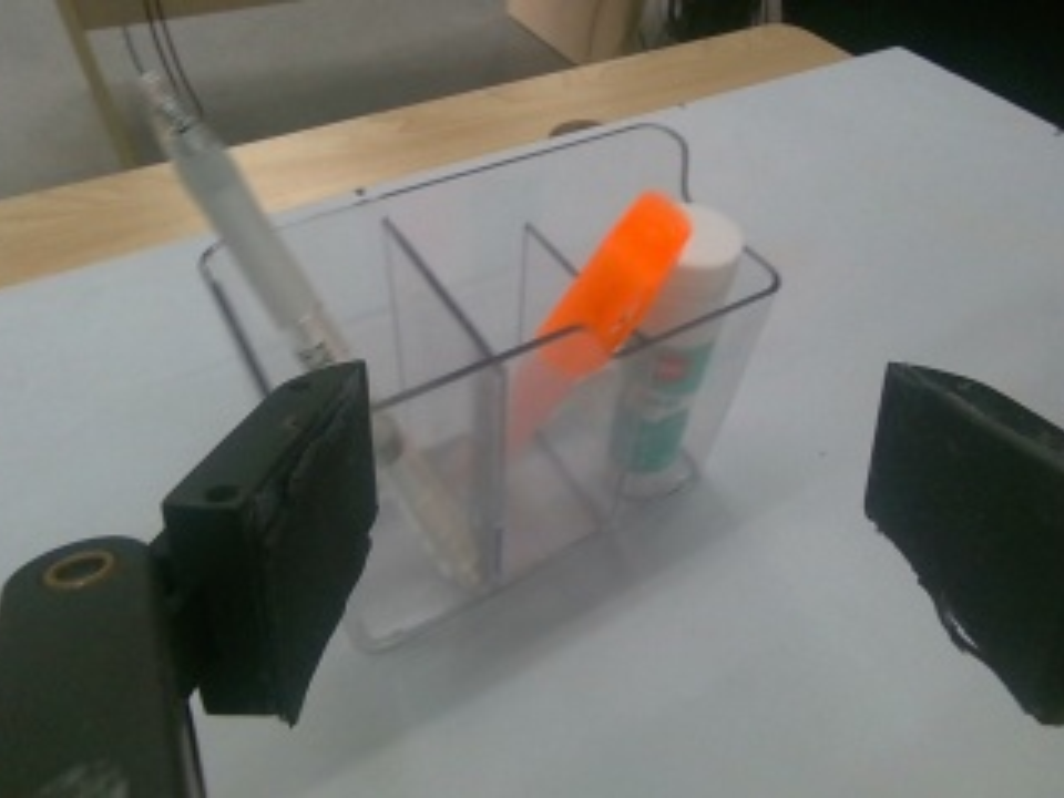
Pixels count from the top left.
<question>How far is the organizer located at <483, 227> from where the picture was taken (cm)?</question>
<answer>about 19.6 centimetres</answer>
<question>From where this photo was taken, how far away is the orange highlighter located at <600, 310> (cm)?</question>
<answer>about 15.1 centimetres</answer>
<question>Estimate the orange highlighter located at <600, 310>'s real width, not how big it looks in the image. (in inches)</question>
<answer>about 0.6 inches</answer>
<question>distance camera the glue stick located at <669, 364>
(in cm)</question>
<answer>about 18.1 centimetres</answer>
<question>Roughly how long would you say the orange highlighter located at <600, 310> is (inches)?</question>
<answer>about 2.4 inches</answer>
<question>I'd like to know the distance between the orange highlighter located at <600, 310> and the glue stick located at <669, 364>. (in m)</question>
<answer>about 0.037 metres</answer>
